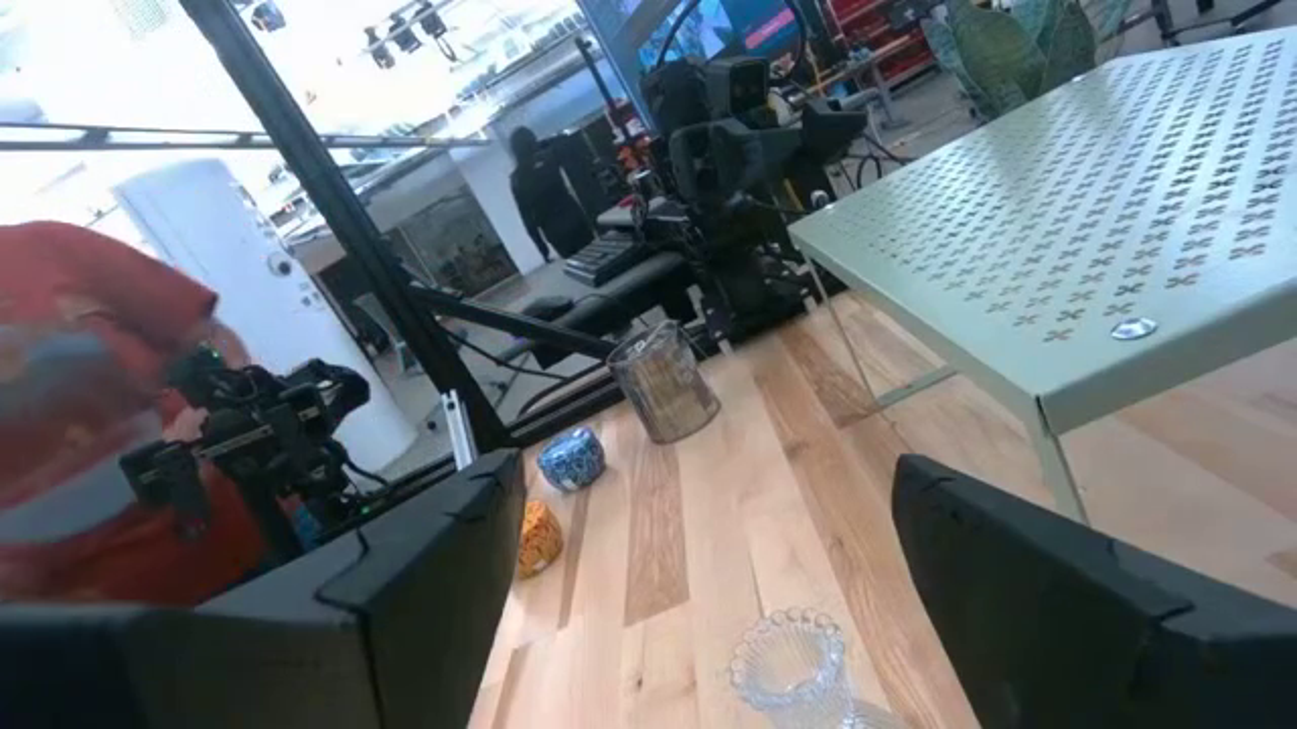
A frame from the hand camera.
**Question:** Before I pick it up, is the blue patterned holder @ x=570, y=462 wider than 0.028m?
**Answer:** Yes.

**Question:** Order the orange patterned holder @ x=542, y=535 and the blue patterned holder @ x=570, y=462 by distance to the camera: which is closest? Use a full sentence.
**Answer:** Measured from the camera, the closer of the orange patterned holder @ x=542, y=535 and the blue patterned holder @ x=570, y=462 is the orange patterned holder.

